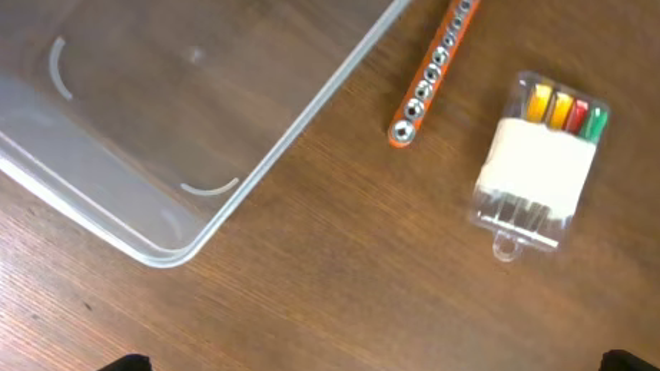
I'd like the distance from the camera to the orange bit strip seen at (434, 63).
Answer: approximately 0.315 m
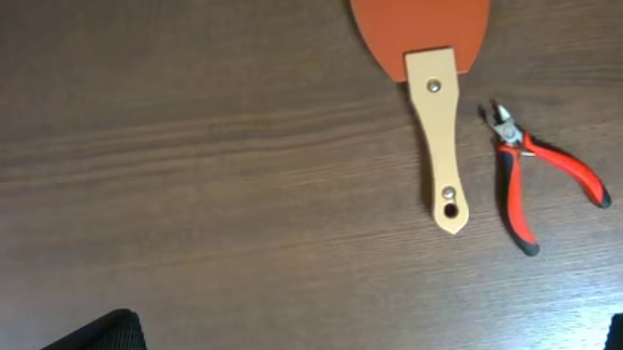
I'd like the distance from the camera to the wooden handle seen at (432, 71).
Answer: approximately 0.329 m
